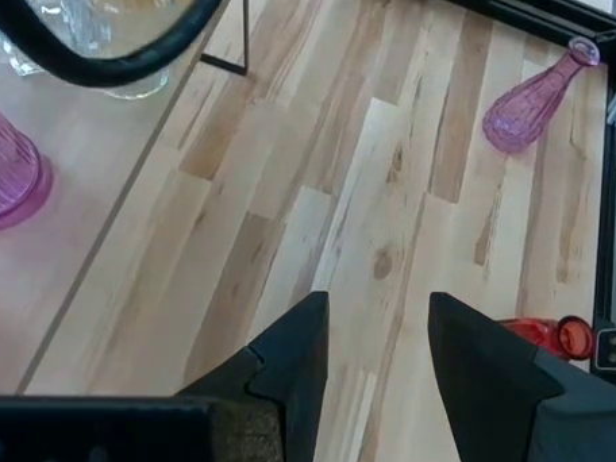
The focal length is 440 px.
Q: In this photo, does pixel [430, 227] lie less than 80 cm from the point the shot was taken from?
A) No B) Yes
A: B
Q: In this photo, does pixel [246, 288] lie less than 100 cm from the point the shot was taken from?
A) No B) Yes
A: B
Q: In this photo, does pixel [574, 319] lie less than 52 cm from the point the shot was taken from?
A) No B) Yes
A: B
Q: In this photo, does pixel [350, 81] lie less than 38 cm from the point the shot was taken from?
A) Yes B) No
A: B
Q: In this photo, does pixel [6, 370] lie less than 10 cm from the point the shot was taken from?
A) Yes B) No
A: B
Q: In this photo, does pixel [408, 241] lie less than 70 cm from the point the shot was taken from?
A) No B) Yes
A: B
